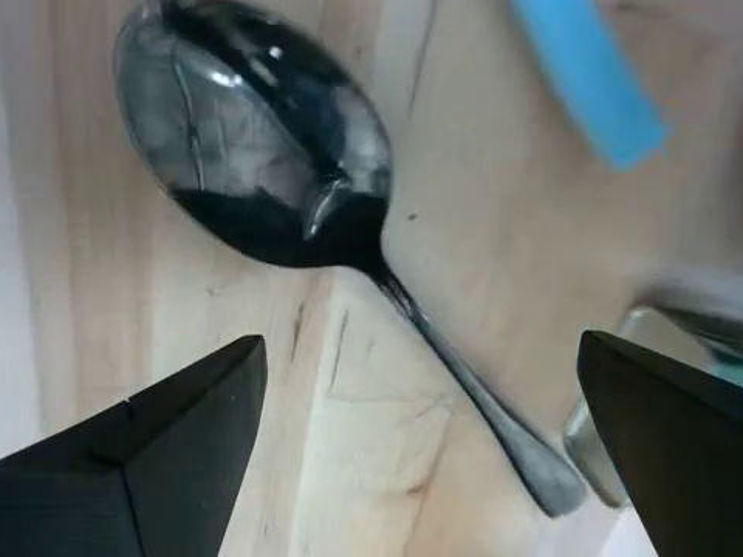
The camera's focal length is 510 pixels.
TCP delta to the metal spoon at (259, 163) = Left: 1.4 inches, up: 1.6 inches, forward: 0.2 inches.
